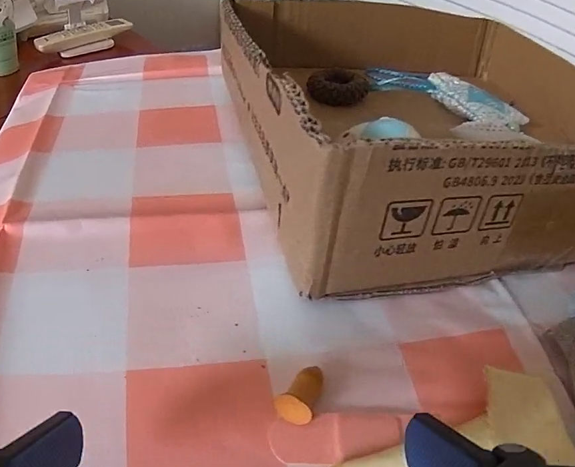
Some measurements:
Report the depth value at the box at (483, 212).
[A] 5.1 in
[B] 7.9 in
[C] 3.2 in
[B]
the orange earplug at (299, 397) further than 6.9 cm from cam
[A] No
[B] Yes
[B]
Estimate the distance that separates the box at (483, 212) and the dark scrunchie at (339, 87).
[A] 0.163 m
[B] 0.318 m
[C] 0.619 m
[A]
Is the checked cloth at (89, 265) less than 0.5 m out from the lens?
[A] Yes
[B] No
[A]
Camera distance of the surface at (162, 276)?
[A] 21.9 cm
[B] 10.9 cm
[A]
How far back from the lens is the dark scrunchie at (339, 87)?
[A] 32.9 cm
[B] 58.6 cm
[A]
